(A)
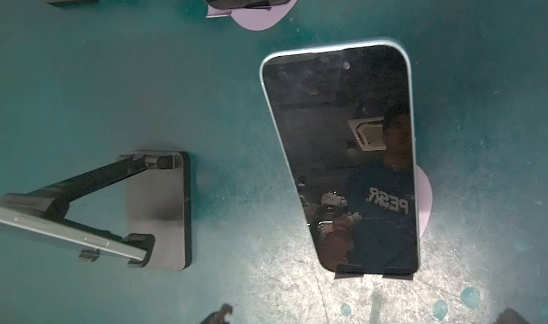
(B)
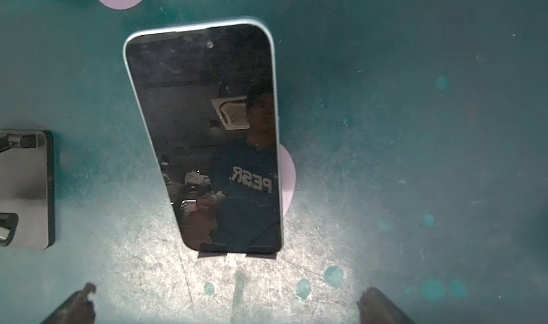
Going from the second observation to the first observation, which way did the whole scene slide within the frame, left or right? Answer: Right.
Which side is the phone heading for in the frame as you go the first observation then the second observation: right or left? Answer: Left.
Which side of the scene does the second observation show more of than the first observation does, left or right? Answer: Right.
